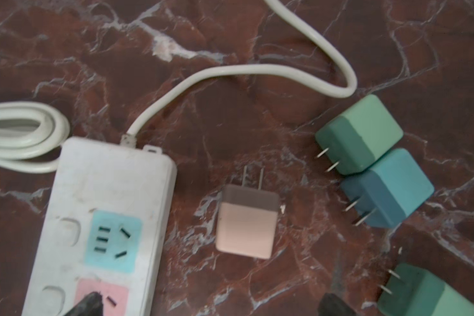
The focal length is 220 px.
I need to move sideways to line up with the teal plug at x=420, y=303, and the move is 15.0cm right.
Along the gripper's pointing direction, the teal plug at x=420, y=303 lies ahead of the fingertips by 3.6cm.
